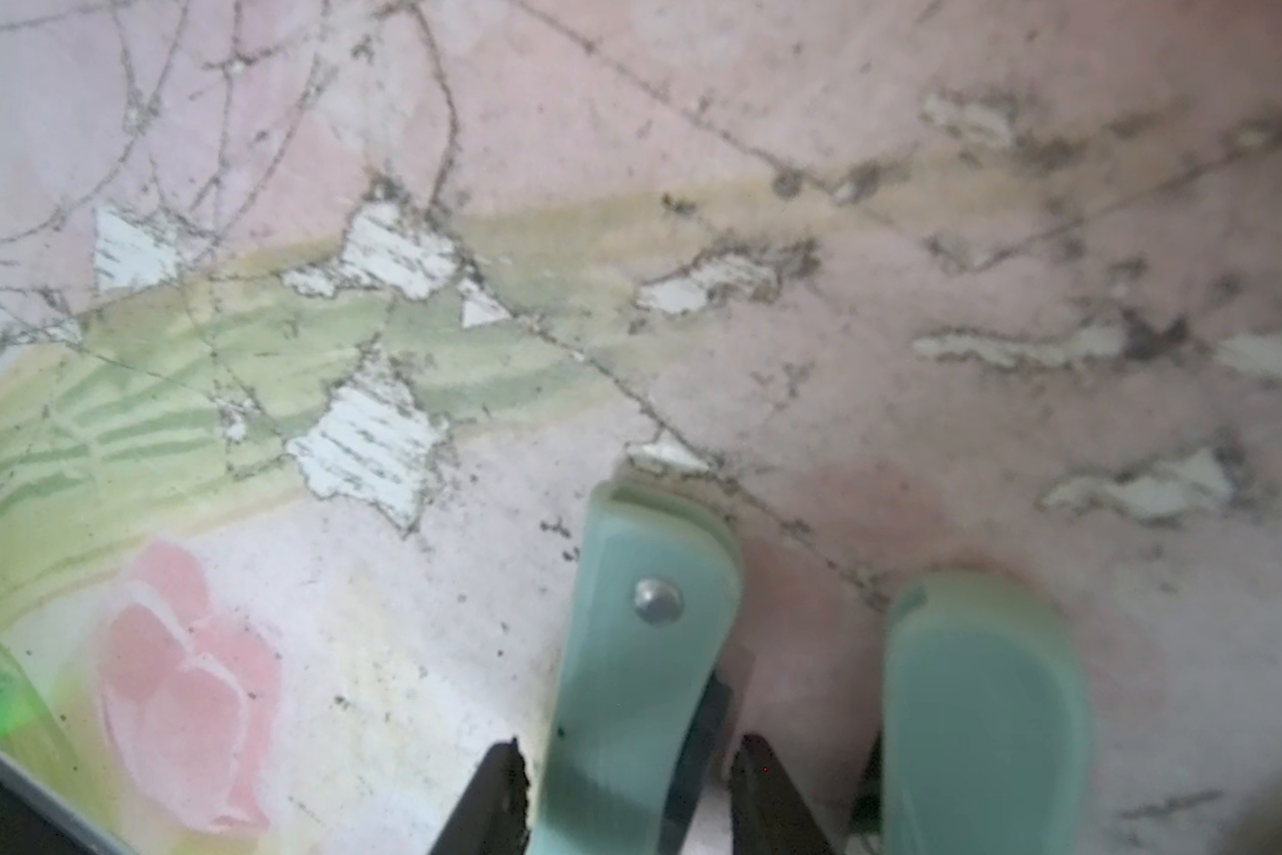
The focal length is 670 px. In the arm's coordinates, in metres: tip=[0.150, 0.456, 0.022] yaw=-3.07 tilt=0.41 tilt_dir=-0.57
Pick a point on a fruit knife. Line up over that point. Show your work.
Fruit knife: at (635, 638)
Going straight down, the gripper lands at: (623, 779)
Offset right in the picture ≈ 0.003 m
Offset up in the picture ≈ 0.022 m
Picture right, in the arm's axes = (cos(yaw), sin(yaw)) = (cos(-3.07), sin(-3.07)) = (-0.997, -0.072)
Picture up, in the arm's axes = (-sin(yaw), cos(yaw)) = (0.072, -0.997)
Move = offset right × picture right + offset up × picture up = 0.003 × (-0.997, -0.072) + 0.022 × (0.072, -0.997) = (-0.001, -0.022) m
New position = tip + move = (0.150, 0.456) + (-0.001, -0.022) = (0.149, 0.434) m
Distance to move = √((-0.001)² + (-0.022)²) = 0.022 m
Lined up already (within 0.02 m)? 0.022 ≥ 0.02, so no
